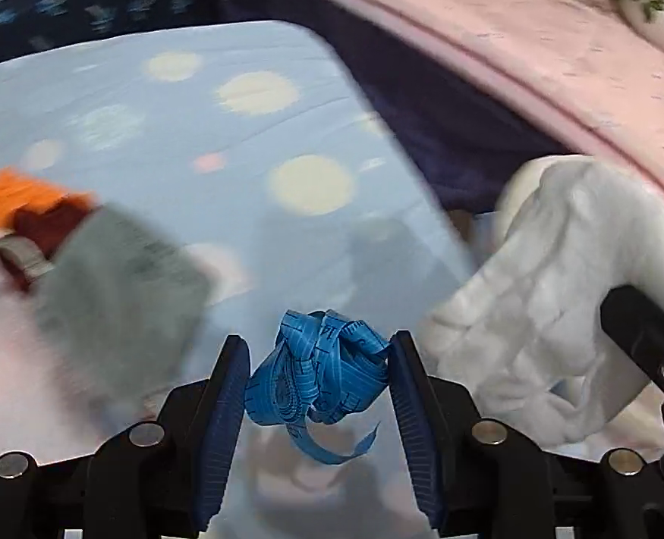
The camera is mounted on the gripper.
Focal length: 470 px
Question: Tell me by how much the point at (501, 120) is farther from the camera than the point at (652, 173). [centimeters]
Answer: 20.5 cm.

Question: Tell me the distance from the viewpoint to the point at (117, 468). [centimeters]
Answer: 6.8 cm.

Question: What distance is the point at (354, 104) from the camera at in centimeters?
Answer: 36.8 cm.

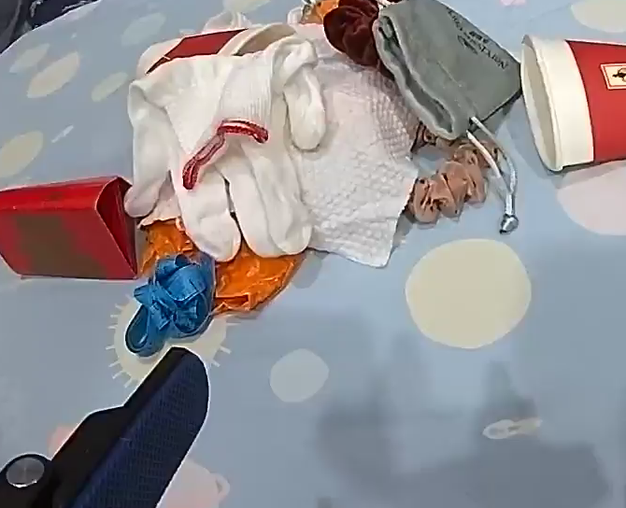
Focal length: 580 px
Question: Tell me the distance from the viewpoint to the point at (146, 139). [centimeters]
Answer: 26.0 cm.

Question: What distance is the point at (288, 308) from the camera at in centimeters?
Answer: 25.7 cm.

